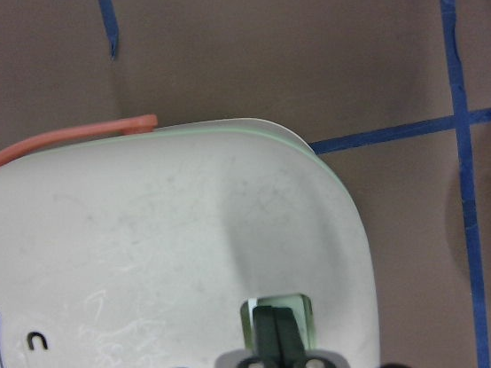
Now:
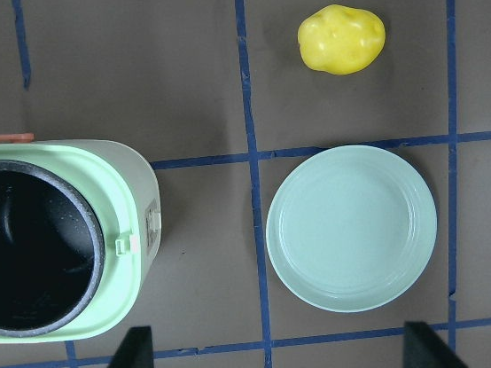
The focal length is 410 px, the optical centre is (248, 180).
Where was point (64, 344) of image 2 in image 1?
out of view
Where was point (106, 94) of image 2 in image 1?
[230, 50]
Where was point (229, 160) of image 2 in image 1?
[424, 130]
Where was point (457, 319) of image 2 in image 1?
out of view
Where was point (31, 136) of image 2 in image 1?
[153, 120]
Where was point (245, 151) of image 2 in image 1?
[450, 112]
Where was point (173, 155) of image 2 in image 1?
[335, 131]
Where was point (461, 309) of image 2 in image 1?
out of view
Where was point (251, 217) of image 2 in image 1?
[460, 215]
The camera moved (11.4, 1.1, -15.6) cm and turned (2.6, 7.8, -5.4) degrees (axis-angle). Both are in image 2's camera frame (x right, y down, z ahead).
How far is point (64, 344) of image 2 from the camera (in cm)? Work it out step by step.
In image 1: out of view, so can't triangulate
Depth by eye ≈ 50.7 cm
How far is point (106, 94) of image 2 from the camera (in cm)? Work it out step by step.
In image 1: (230, 50)
Lens distortion: small
Without the rotation = (230, 50) rotated by (-2.6, -7.8, 5.4) degrees = (186, 65)
Disparity in x = 186 - 106 = 80 px
Pixels from centre = 186 - 248 = -62 px
Depth = (focal length · move right - pixels from centre · move ahead) / disparity = (410 · 11.4 - (-62) · (-15.6)) / 80 = (4674 - 967.2) / 80 = 3706.8 / 80 = 46.3 cm
